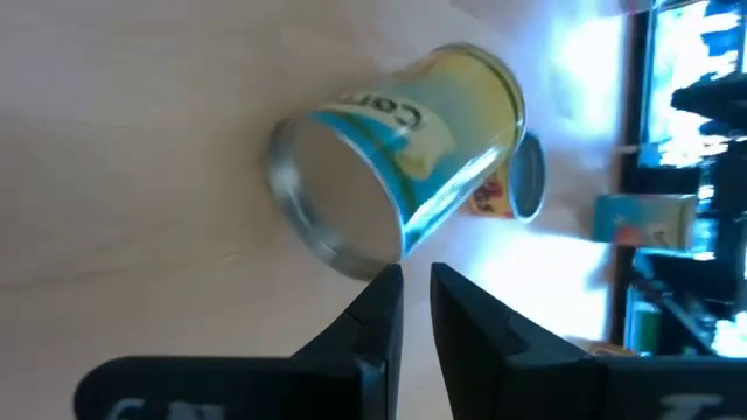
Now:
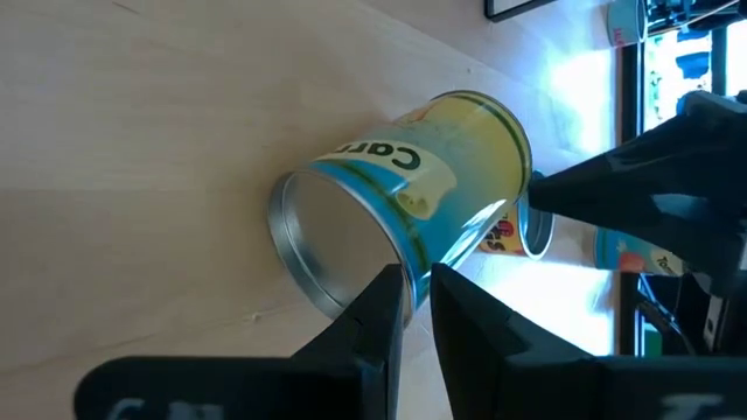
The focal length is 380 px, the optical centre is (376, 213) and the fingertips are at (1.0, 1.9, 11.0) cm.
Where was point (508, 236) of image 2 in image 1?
[497, 197]
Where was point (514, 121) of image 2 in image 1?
[512, 81]
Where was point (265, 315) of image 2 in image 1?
[256, 258]
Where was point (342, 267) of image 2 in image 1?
[339, 218]
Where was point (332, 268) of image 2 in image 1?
[328, 218]
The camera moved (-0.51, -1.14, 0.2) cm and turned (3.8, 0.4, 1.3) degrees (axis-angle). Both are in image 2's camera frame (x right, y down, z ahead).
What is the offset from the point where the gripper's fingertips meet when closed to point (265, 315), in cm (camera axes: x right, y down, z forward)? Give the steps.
Same point in image 1: (256, 258)
Lens distortion: small
With the camera's turn undone = (256, 258) rotated by (-3.8, -0.4, -1.3) degrees = (253, 287)
Shift in y = 287 - 315 = -28 px
Pixels from centre = 287 - 213 = 74 px
Depth = (focal length × move down - pixels from centre × move ahead) / shift = (380 × (-1.14) - 74 × 0.2) / (-28) = (-433.2 - 14.8) / (-28) = -448 / (-28) = 16.0 cm
Right of the camera = (x - centre x) × depth / focal length = (265 - 376) × 16.0 / 380 = -4.7 cm
Down from the camera = (y - centre y) × depth / focal length = (315 - 213) × 16.0 / 380 = 4.3 cm
Offset = (right, down, depth) - fingertips = (-4.7, 4.3, 16.0) - (1.0, 1.9, 11.0) = (-5.7, 2.4, 5.0) cm
Would closing now pinch that exact spot? no
